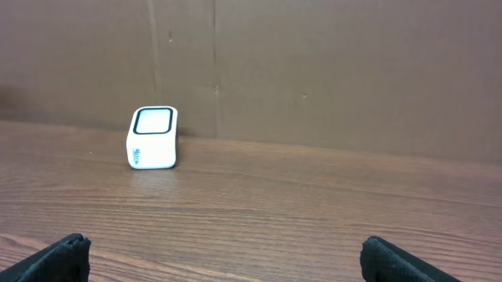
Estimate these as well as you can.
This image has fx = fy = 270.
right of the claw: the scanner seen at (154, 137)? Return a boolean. false
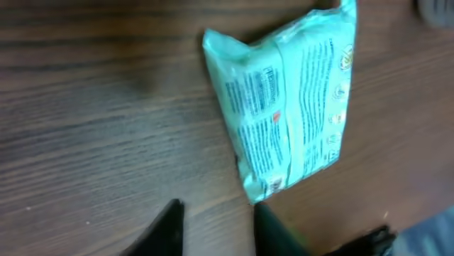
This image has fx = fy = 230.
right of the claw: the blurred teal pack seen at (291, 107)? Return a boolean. true
